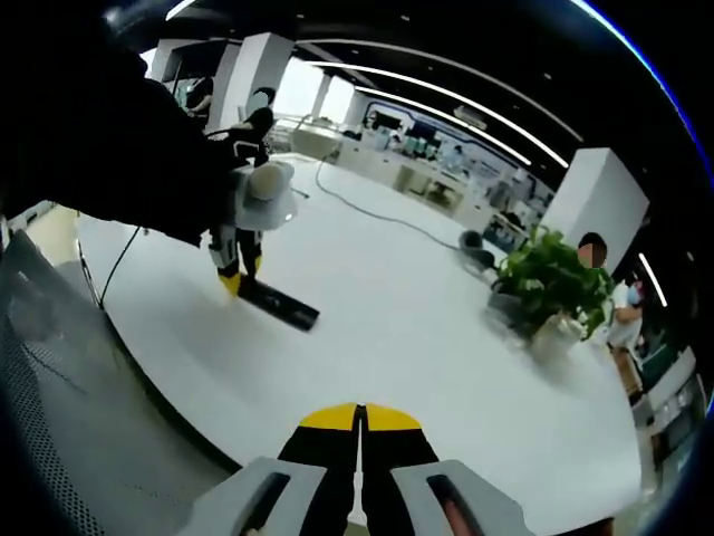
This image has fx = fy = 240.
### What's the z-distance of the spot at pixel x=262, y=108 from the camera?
The spot at pixel x=262, y=108 has a depth from the camera of 1.70 m.

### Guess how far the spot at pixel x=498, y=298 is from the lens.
From where the picture was taken, the spot at pixel x=498, y=298 is about 0.47 m away.

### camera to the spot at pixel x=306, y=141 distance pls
In this image, the depth of the spot at pixel x=306, y=141 is roughly 2.54 m.

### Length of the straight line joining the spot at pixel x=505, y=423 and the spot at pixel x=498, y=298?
The spot at pixel x=505, y=423 and the spot at pixel x=498, y=298 are 0.29 m apart.

